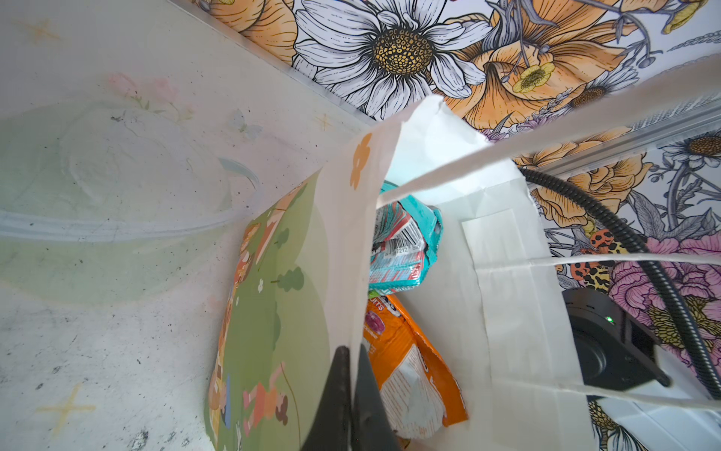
Operator: Has point (150, 280) got more than 20 centimetres of space between it and the camera?
a) Yes b) No
Robot: a)
Operator: How far does the camera sit from point (558, 427)?
a) 27 centimetres b) 15 centimetres
Robot: b)
Operator: How far do you reckon point (243, 83) is from point (150, 280)?
a) 27 centimetres b) 42 centimetres
Robot: a)
Operator: Point (609, 162) is how far from the camera?
a) 63 centimetres b) 36 centimetres
Robot: a)
Operator: Which is the closer of the two, point (629, 389) or point (243, 83)?
a) point (629, 389) b) point (243, 83)
Robot: a)
